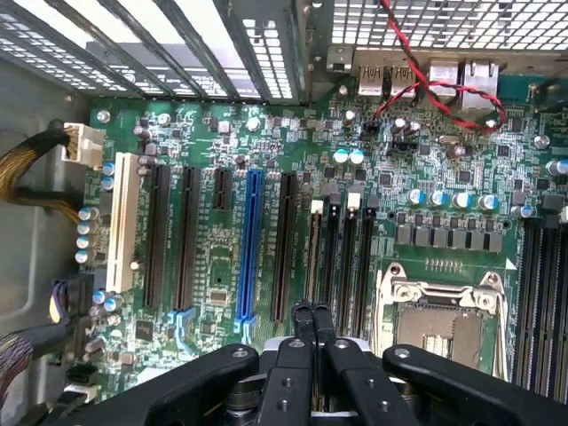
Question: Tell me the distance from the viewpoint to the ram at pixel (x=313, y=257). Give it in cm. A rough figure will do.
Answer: Approximately 20 cm.

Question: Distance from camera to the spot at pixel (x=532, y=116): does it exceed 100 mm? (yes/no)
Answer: yes

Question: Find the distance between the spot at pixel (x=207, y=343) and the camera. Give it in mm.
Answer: The spot at pixel (x=207, y=343) sits about 221 mm away.

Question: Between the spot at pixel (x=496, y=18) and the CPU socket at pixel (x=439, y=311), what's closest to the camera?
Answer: The spot at pixel (x=496, y=18) is nearer the lens.

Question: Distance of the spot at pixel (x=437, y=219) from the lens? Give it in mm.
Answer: The depth is 206 mm.

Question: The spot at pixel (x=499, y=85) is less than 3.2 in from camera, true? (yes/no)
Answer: no

